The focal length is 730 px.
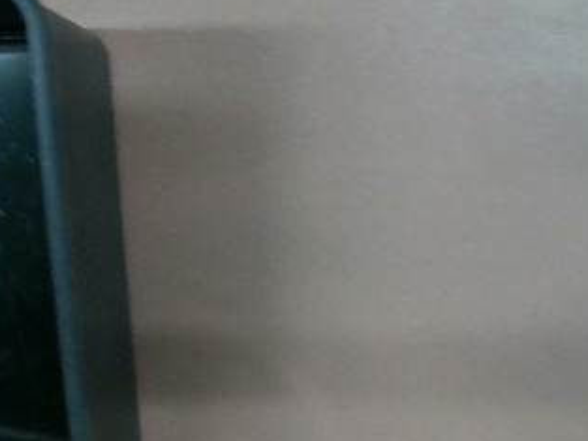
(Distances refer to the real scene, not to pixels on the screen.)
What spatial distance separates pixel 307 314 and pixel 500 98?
11.1 centimetres

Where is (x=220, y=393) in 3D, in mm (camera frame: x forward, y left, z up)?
(301, 31, -73)

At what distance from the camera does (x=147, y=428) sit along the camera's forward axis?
0.997ft

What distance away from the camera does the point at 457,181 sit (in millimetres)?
283

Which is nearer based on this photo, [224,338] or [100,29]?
[100,29]

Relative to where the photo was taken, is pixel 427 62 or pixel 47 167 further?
pixel 427 62

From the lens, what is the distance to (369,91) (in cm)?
27.7

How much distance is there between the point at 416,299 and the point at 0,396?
0.175 meters

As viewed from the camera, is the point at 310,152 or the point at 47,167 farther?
the point at 310,152

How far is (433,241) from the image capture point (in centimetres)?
28.8

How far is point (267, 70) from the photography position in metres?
0.275

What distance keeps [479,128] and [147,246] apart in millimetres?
136

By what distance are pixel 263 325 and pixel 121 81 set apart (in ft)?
0.364

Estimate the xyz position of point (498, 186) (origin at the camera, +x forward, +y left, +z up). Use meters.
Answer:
(0.284, -0.078, 0.013)

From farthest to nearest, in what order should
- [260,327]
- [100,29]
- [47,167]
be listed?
[260,327] > [100,29] > [47,167]

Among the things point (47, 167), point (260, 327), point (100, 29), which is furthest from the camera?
point (260, 327)

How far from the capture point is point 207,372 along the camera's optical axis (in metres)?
0.300

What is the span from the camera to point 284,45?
0.274m

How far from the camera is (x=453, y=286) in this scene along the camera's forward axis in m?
0.292

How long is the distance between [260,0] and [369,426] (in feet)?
0.579

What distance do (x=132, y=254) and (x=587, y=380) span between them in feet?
0.631

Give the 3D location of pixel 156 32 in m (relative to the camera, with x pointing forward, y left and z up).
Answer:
(0.273, 0.051, 0.069)

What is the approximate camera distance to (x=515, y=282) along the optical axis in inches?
11.48
